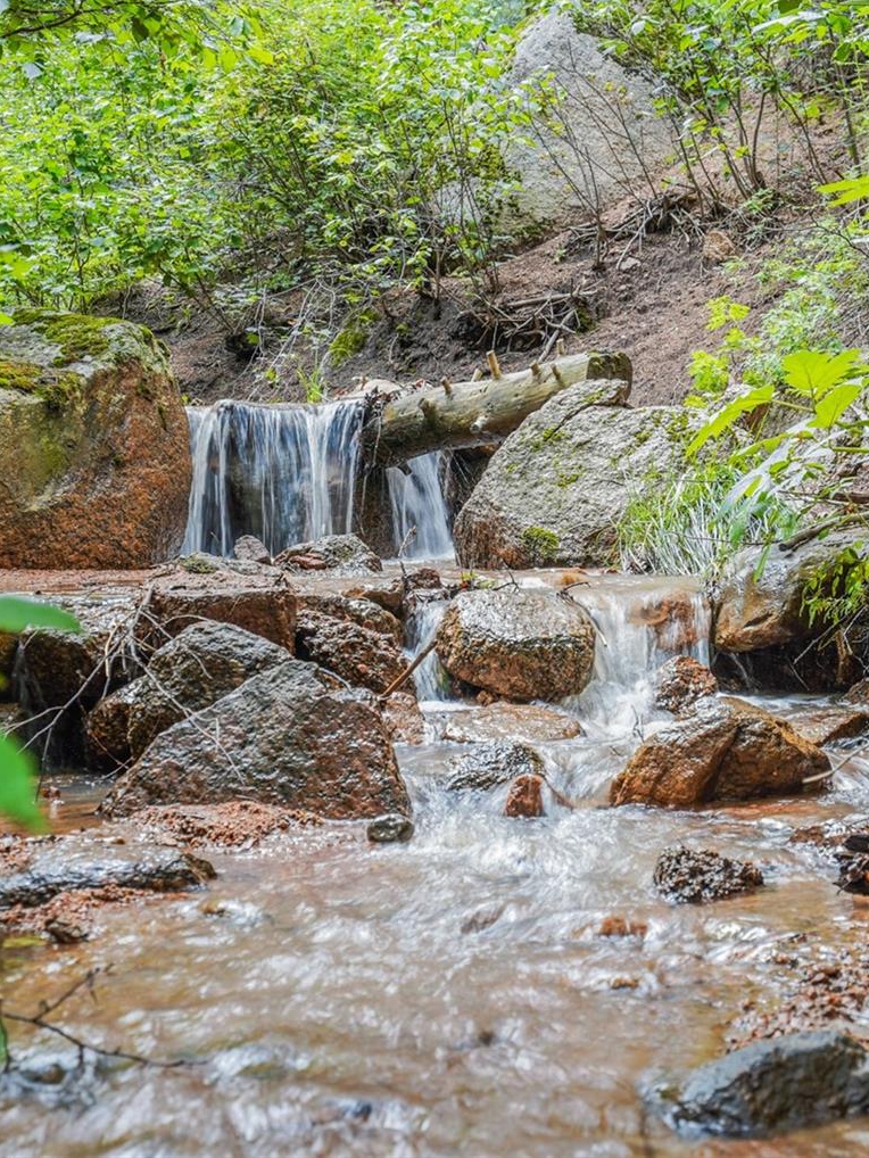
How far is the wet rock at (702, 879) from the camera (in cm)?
316.2
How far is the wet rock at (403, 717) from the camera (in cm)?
532.8
